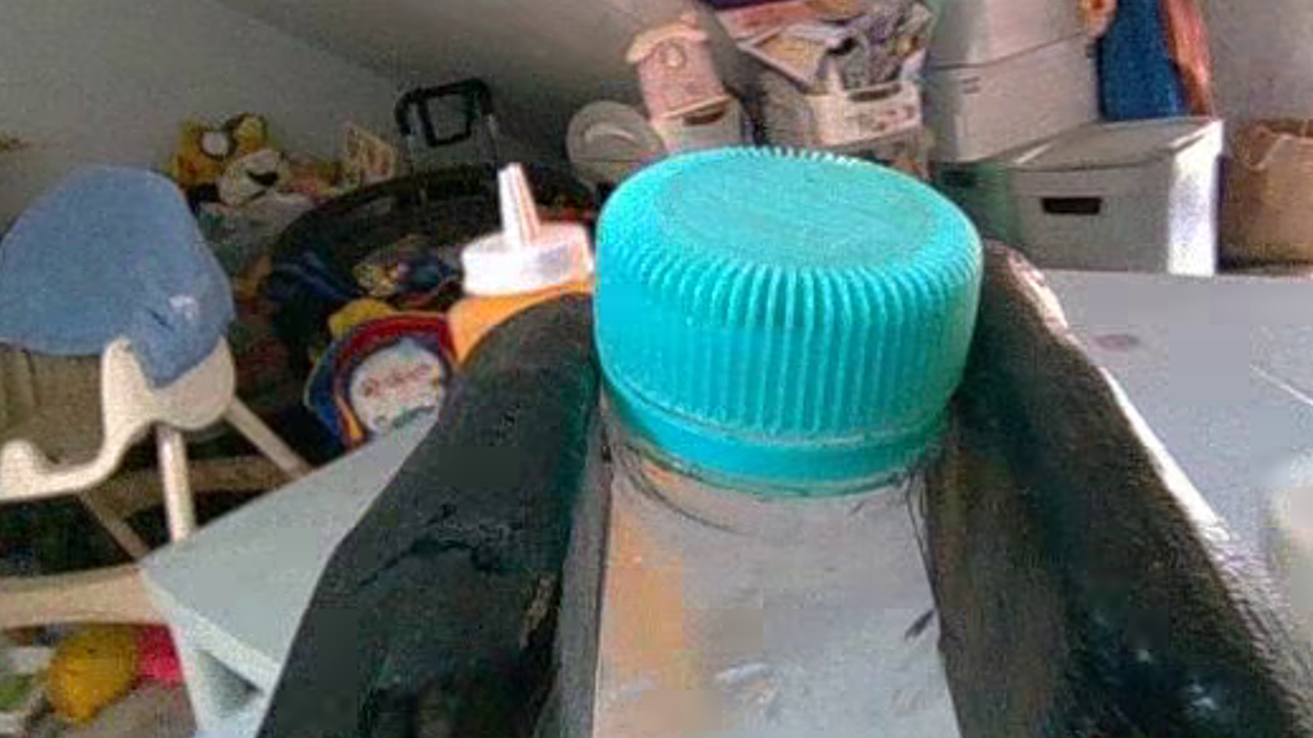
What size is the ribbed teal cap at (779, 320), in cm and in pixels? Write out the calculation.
True span: about 2.8 cm
Endpoints: (593, 300), (968, 342)
Apparent span = sqrt((968 - 593)^2 + (342 - 300)^2) = 377 px
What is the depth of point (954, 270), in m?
0.074
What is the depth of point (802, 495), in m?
0.077
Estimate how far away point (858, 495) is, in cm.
7.8
